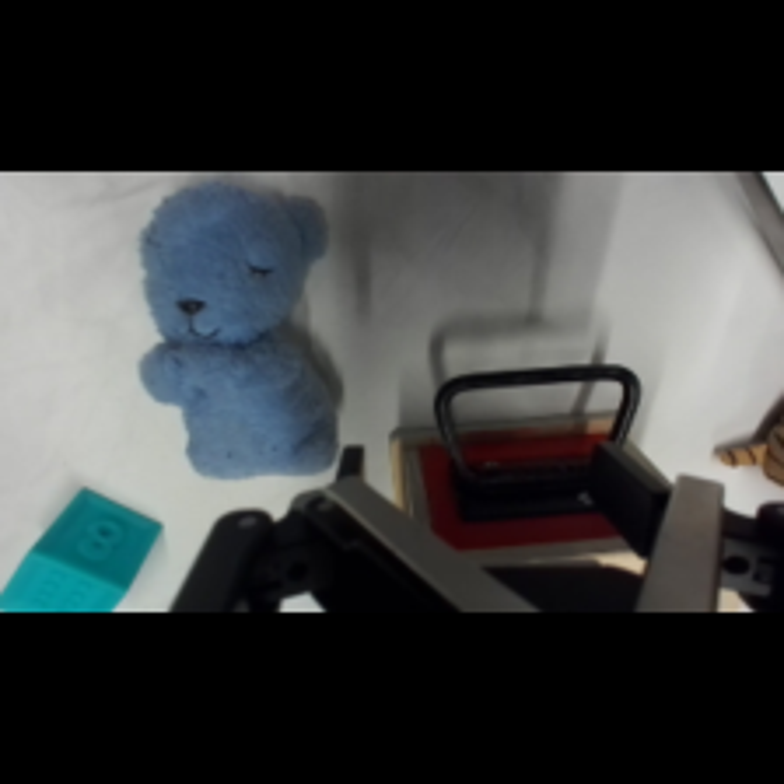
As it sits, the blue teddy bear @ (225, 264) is sixty-four millimetres tall.
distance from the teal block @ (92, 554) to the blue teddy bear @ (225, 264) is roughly two hundred five millimetres
